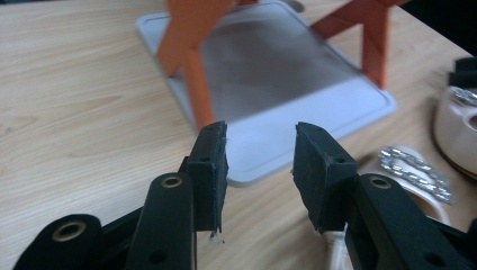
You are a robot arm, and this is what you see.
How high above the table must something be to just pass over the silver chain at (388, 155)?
It reaches 1.7 inches.

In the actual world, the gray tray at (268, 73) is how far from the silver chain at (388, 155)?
I'd say 6.1 inches.

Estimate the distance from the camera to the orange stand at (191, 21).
Looks like 7.0 inches.

